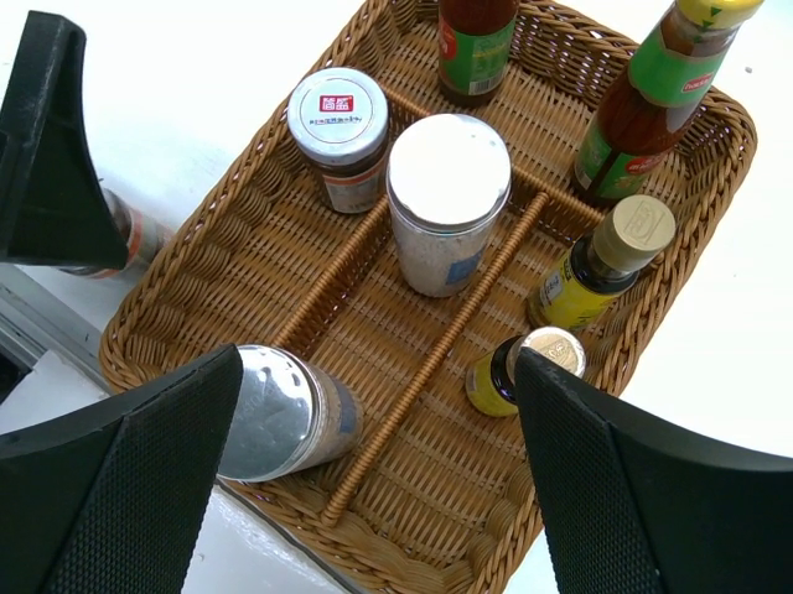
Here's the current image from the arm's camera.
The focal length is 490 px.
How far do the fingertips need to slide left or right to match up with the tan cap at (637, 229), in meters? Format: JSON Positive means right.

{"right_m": 0.112}

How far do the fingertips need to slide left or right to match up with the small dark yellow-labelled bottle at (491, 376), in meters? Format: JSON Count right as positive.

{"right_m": 0.055}

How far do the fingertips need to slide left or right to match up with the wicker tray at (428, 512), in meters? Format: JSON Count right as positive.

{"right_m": 0.028}

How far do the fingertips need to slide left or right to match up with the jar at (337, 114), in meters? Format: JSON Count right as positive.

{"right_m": -0.031}

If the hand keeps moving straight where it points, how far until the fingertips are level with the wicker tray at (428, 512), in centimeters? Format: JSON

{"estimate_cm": 1.7}

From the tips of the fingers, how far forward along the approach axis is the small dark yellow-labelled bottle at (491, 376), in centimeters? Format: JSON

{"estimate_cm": 4.8}

